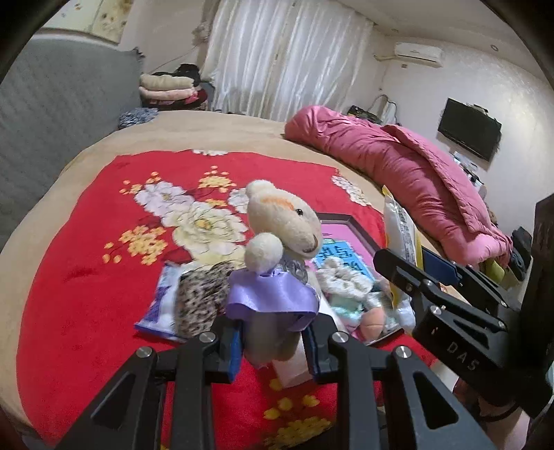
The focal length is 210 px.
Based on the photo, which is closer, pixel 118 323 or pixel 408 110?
pixel 118 323

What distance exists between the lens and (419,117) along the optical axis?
1963mm

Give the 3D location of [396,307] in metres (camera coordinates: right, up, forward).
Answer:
(0.084, -0.045, 0.125)

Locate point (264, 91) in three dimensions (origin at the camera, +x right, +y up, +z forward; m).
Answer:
(-0.143, 1.990, 2.311)

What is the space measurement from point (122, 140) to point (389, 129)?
1.266 m

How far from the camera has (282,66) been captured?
81.98 inches

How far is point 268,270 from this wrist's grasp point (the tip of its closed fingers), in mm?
39

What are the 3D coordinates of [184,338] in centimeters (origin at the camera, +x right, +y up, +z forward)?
(-10.4, -11.0, 20.9)

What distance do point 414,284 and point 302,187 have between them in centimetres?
57.1

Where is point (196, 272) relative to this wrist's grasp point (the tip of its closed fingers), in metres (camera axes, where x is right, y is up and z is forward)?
(-0.096, -0.002, 0.115)

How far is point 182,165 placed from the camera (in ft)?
1.850

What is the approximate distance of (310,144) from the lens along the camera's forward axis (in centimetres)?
112.3

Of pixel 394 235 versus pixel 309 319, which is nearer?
pixel 309 319

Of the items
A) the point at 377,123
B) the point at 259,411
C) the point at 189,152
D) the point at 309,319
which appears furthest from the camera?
the point at 377,123

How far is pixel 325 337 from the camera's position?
0.082 meters

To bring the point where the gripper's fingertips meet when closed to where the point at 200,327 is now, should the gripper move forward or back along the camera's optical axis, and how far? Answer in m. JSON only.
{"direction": "forward", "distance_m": 0.084}

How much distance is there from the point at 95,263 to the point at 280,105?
9.740 ft

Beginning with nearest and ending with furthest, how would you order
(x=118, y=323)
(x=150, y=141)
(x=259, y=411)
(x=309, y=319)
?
(x=309, y=319), (x=259, y=411), (x=118, y=323), (x=150, y=141)

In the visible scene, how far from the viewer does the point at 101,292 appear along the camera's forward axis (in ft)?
0.743

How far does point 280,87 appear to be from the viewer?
2.297m

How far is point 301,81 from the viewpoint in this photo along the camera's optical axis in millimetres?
2313

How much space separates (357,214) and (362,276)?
32.6 centimetres

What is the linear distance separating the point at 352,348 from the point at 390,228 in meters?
0.097

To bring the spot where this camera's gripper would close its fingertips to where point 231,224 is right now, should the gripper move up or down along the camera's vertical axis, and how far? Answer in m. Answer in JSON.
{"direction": "up", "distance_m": 0.069}

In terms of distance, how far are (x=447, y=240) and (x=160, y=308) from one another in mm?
801

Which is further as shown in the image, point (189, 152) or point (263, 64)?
point (263, 64)

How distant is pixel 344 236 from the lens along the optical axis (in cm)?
48.2
